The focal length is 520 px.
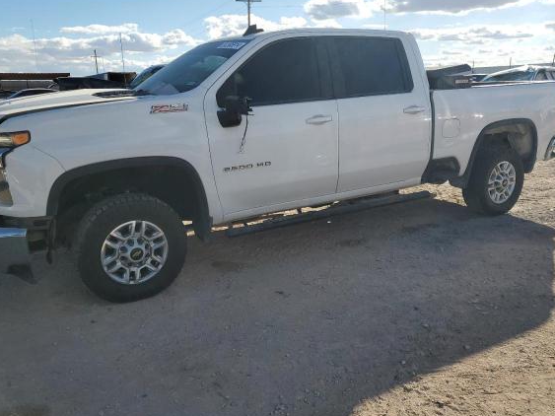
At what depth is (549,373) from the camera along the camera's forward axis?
3045 mm

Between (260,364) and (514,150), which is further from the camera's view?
(514,150)

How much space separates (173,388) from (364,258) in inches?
97.9

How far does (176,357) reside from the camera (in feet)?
10.7

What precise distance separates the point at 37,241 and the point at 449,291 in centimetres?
316

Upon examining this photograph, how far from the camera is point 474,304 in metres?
3.92

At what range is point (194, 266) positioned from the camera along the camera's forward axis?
4.78 metres

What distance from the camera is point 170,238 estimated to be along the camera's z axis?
13.2 feet

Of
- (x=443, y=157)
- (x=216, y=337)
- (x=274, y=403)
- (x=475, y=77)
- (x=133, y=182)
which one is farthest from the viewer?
(x=475, y=77)

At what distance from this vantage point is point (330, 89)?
469cm

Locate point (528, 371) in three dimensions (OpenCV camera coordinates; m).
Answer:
(1.47, 0.95, 3.06)

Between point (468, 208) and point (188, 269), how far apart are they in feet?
12.0

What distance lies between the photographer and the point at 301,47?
461 cm

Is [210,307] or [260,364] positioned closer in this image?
[260,364]

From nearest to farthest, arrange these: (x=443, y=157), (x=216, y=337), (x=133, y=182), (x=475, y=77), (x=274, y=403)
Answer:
(x=274, y=403)
(x=216, y=337)
(x=133, y=182)
(x=443, y=157)
(x=475, y=77)

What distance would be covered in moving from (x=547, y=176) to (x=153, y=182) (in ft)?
21.7

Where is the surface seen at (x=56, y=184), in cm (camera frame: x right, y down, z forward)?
(-154, -16, 355)

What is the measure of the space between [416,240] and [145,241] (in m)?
2.86

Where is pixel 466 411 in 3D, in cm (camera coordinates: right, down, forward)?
(98, 106, 271)

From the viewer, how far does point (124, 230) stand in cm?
388

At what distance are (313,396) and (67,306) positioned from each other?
2.20 meters

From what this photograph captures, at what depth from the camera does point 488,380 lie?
9.76 ft
